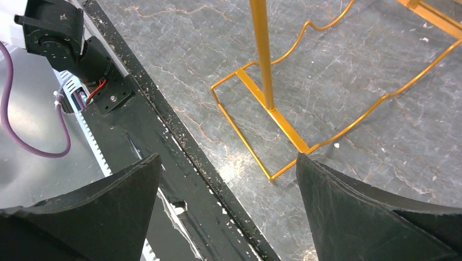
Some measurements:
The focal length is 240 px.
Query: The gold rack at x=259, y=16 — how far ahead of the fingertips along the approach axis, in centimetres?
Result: 7.1 centimetres
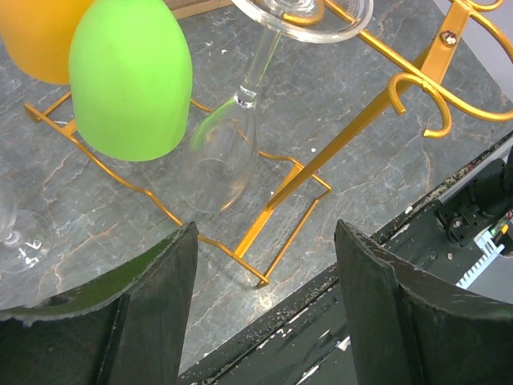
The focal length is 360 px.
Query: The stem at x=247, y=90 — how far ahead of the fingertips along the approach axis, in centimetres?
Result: 9.8 centimetres
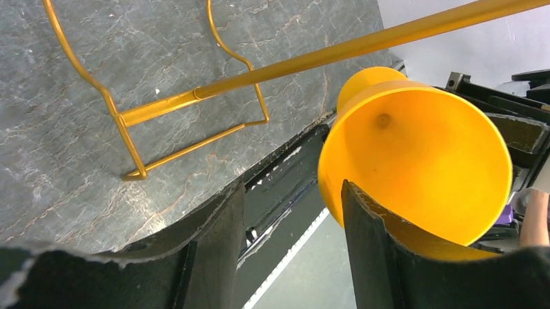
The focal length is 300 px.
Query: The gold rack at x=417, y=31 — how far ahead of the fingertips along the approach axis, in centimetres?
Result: 6.1 centimetres
